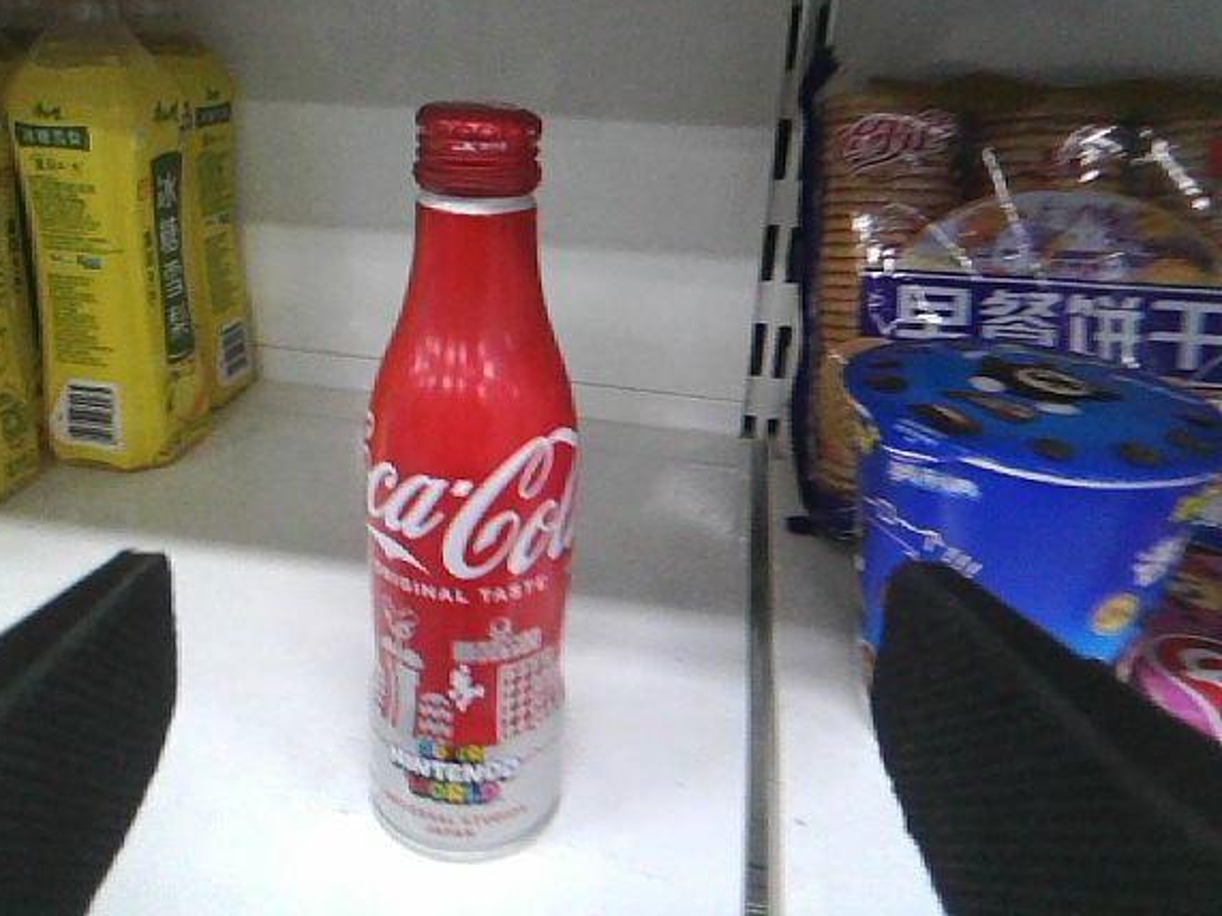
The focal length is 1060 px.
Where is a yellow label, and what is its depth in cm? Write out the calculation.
Position in the image: (97, 125)
Edges: (89, 64), (129, 466)
Span in the image = √((129 − 89)² + (466 − 64)²) = 404 px
Physical span ≈ 16.7 cm
Distance = focal length × physical span ÷ span in the image = 1060 × 16.7 ÷ 404 = 43.8 cm
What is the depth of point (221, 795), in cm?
29.2
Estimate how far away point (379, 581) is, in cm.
25.6
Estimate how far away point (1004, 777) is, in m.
0.094
